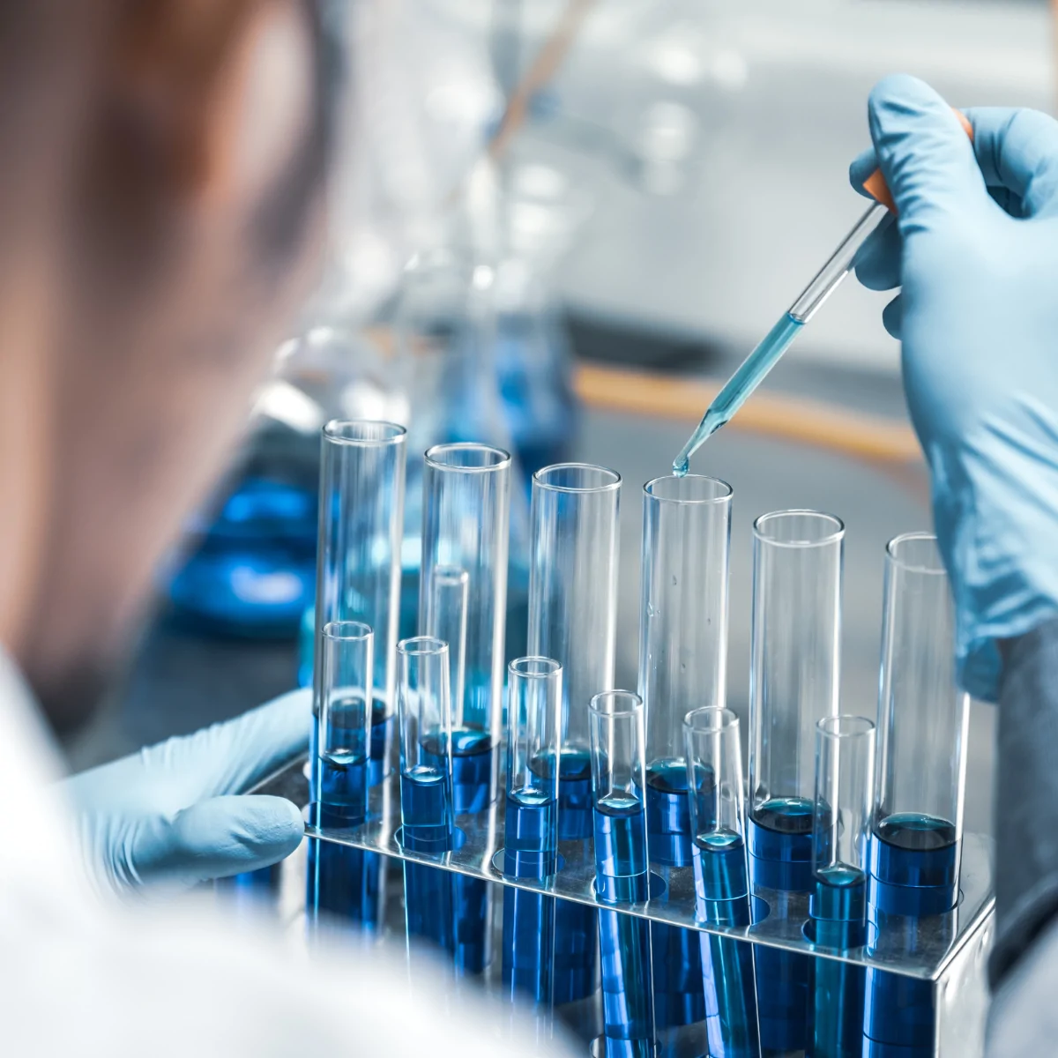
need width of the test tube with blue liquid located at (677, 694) 2.1 centimetres
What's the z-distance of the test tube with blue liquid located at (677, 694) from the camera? 57.4 centimetres
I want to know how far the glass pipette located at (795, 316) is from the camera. 59.3 centimetres
